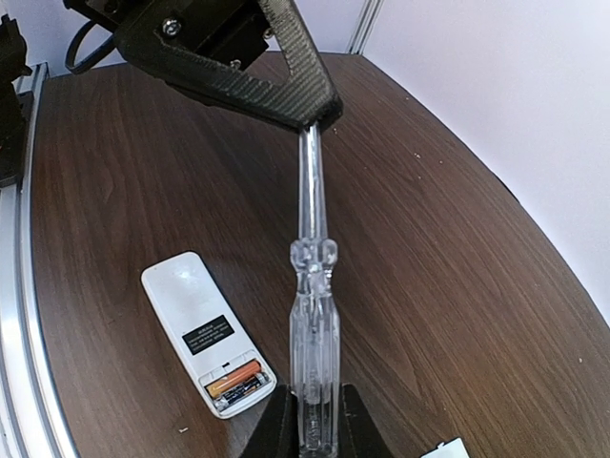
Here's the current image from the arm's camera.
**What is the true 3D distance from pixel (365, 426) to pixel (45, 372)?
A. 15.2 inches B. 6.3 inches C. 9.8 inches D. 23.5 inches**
C.

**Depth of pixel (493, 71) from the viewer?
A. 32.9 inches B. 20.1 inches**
B.

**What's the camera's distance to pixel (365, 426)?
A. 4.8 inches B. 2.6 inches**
B.

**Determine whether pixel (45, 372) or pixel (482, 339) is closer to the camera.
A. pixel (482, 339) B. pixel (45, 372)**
B.

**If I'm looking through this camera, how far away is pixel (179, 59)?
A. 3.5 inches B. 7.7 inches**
A.

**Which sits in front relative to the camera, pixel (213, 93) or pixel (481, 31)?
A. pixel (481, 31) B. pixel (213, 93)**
B.

